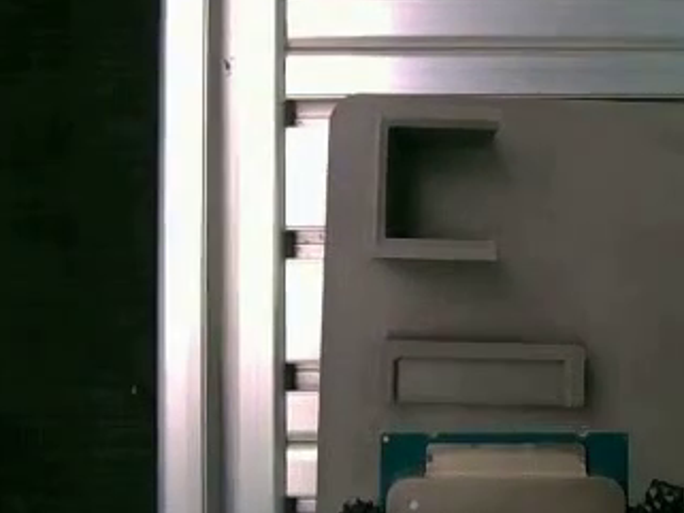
Give the depth of the spot at (1,7) relative to the camera. Use centimetres.
113.8
Can you tell me whether the spot at (459,220) or the spot at (111,86) is closer to the camera?
spot at (459,220)
Can you measure the spot at (644,88) to the spot at (205,499)? Use centimetres.
18.2
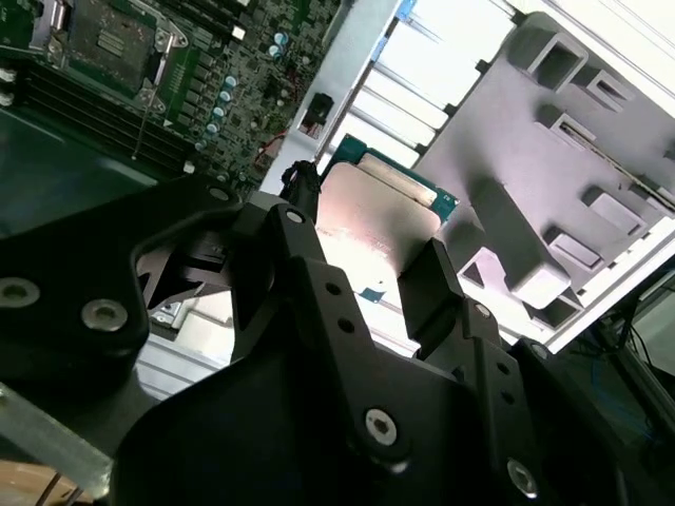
Give the depth of the spot at (347,368) relative to the camera. Use centimetres.
7.0
Can you tell me whether the spot at (389,89) or the spot at (230,209) is closer to the camera?
spot at (230,209)
Can you measure the spot at (389,195) to the spot at (418,469)? Use centimetres.
9.2
